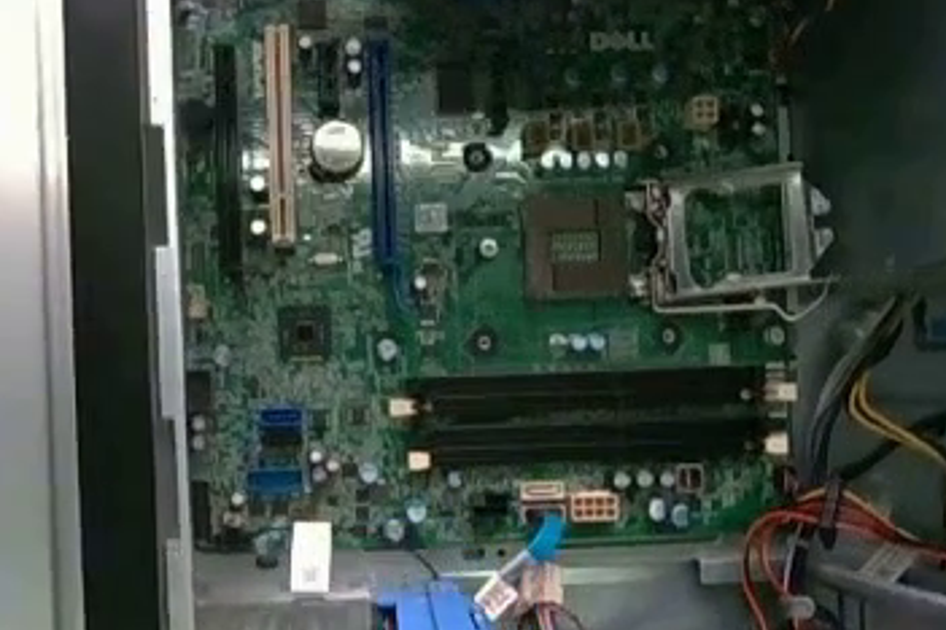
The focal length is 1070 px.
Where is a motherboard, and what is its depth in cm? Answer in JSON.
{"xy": [505, 238], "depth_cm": 42.8}
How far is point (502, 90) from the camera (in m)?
0.429
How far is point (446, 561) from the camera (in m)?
0.430
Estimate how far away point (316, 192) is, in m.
0.426
